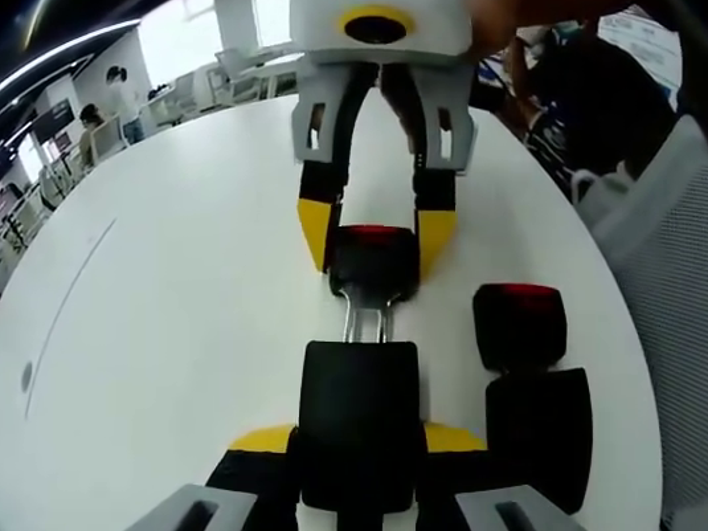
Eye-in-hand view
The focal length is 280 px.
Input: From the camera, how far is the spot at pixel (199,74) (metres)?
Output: Approximately 2.372 meters
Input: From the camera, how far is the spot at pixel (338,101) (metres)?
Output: Approximately 0.138 meters
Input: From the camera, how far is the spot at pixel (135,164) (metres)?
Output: Approximately 0.429 meters
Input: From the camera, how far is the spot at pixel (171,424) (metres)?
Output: Approximately 0.125 meters
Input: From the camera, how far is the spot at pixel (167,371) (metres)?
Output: Approximately 0.148 meters
